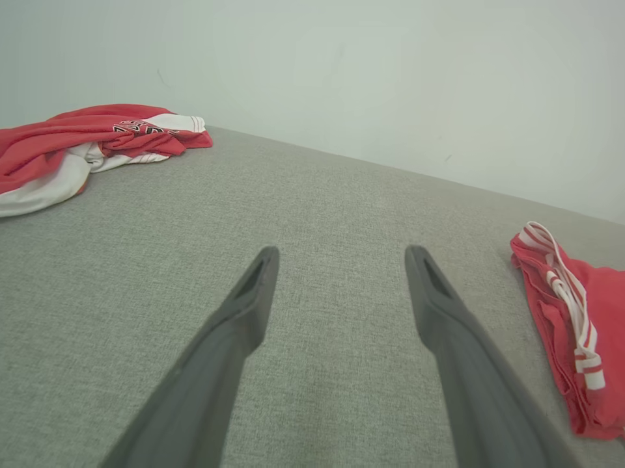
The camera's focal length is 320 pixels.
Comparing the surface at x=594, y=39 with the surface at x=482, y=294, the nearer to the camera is the surface at x=482, y=294.
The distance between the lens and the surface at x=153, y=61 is 0.610 m.
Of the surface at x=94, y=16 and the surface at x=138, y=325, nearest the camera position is the surface at x=138, y=325.
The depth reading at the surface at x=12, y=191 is 0.235 m.
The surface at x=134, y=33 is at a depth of 0.591 m.
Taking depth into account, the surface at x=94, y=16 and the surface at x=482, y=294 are 0.766 m apart.
